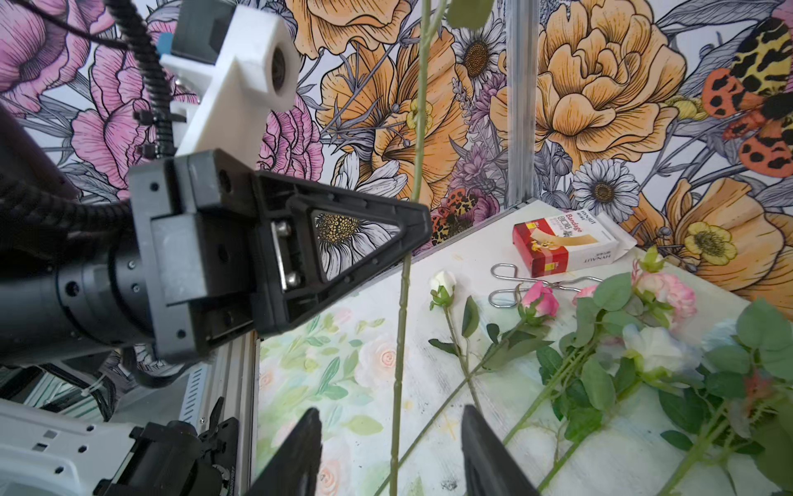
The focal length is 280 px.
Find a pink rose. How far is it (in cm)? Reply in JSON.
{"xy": [549, 305], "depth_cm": 41.5}
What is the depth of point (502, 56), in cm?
53.0
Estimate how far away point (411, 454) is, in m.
0.352
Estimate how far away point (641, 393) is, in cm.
33.0
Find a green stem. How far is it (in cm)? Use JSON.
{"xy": [447, 311], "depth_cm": 49.8}
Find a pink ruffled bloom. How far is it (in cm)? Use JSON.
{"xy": [290, 153], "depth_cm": 48.2}
